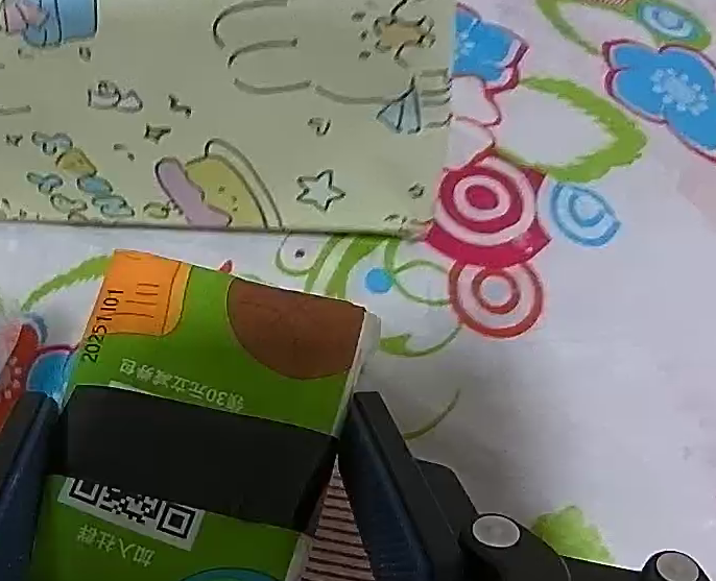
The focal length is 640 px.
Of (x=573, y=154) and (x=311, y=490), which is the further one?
(x=573, y=154)

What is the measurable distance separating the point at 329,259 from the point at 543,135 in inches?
3.95

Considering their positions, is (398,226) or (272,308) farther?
(398,226)

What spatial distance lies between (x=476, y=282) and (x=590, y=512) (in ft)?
0.252

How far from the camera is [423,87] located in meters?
0.153

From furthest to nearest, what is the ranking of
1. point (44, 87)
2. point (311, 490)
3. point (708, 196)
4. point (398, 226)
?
point (708, 196) > point (398, 226) > point (44, 87) > point (311, 490)

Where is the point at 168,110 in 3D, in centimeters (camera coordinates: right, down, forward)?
(-4.8, -4.6, 15.5)

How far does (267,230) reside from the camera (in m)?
0.205

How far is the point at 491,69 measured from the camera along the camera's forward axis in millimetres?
258

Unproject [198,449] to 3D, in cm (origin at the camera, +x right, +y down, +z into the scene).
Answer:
(-2.5, 2.6, 10.1)

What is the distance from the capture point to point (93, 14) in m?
0.129

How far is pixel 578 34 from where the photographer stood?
277 millimetres

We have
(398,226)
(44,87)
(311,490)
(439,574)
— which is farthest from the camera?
(398,226)

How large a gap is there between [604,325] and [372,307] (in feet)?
0.236

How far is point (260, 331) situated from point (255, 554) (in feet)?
0.128

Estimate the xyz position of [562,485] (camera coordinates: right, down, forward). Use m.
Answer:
(0.055, 0.050, 0.157)

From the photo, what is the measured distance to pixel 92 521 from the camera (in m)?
0.093

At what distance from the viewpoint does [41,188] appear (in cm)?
18.1

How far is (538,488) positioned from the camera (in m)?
0.157

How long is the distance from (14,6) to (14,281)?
0.099 metres

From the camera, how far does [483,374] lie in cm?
17.6

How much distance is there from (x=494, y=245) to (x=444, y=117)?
5.5 centimetres

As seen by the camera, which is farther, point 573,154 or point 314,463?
point 573,154
